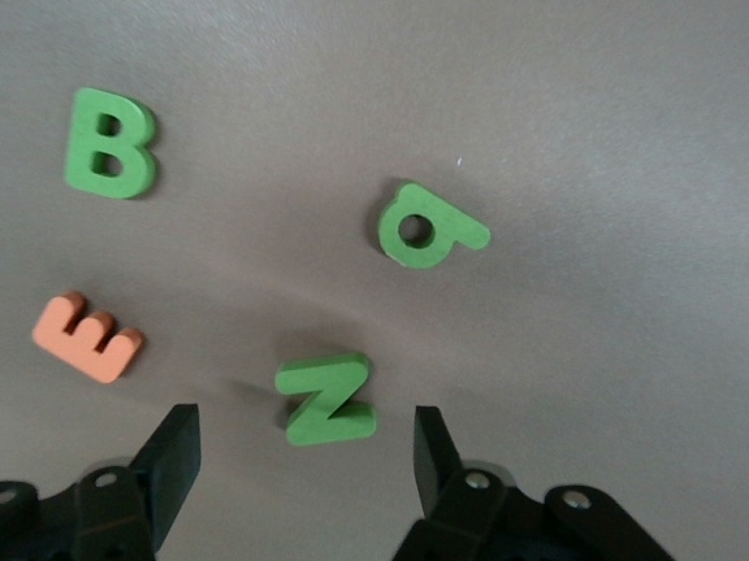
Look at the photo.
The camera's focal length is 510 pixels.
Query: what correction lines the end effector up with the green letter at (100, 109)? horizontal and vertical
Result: Approximately 59 mm to the left and 106 mm up.
